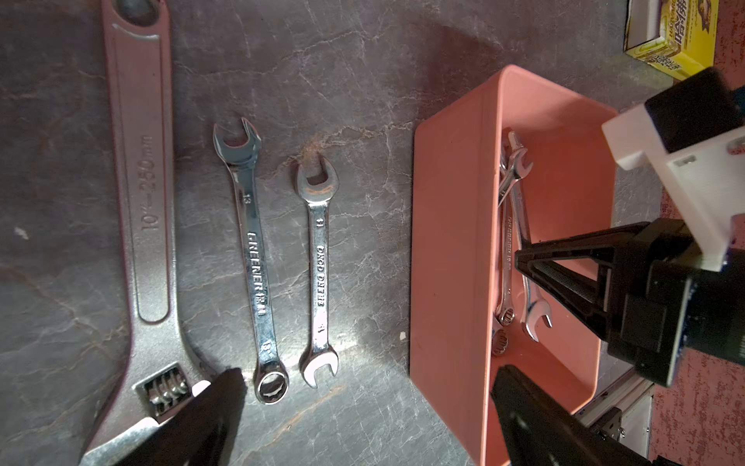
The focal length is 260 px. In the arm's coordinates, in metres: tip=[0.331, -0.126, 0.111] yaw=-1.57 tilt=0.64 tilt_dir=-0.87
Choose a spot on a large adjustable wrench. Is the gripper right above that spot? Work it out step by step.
Large adjustable wrench: pixel (141, 202)
Spot straight below the gripper: (299, 298)
Error right in the image: about -0.079 m
Error up in the image: about 0.062 m
Image right, in the arm's axes = (cos(yaw), sin(yaw)) = (cos(-1.57), sin(-1.57)) = (0.001, -1.000)
Image up, in the arm's axes = (-sin(yaw), cos(yaw)) = (1.000, 0.001)
Move = error right * image right + error up * image up = -0.079 * (0.001, -1.000) + 0.062 * (1.000, 0.001) = (0.062, 0.079) m
New position = tip + move = (0.331, -0.126) + (0.062, 0.079) = (0.393, -0.047) m
Length of the move = sqrt(0.062^2 + 0.079^2) = 0.100 m
Lined up (within 0.02 m)? 0.100 >= 0.02, so no
